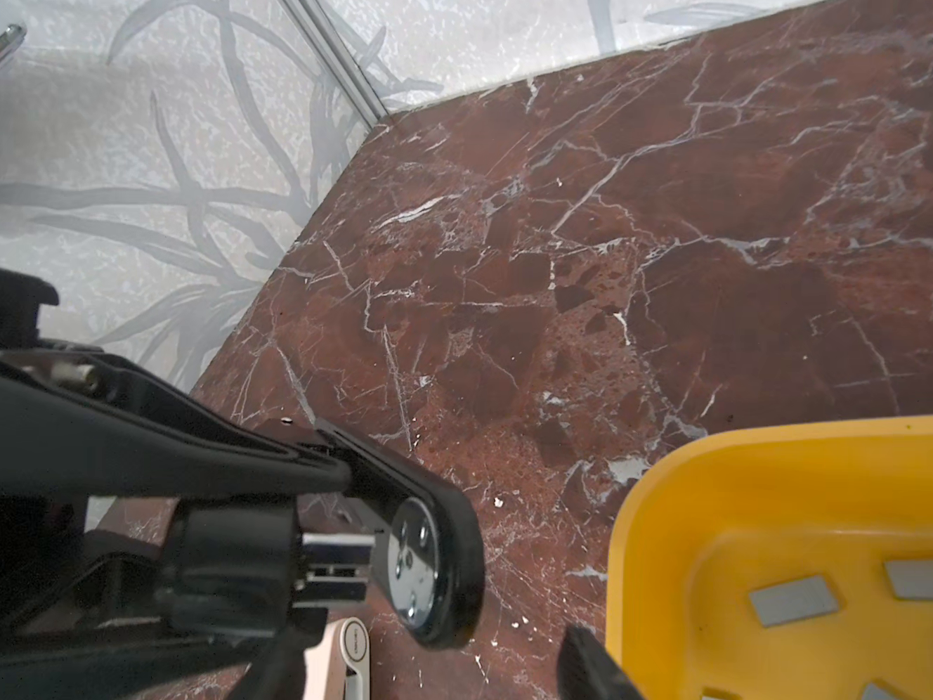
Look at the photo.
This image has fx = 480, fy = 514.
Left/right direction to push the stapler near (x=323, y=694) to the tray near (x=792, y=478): right.
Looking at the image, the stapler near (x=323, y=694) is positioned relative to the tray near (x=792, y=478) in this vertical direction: down.
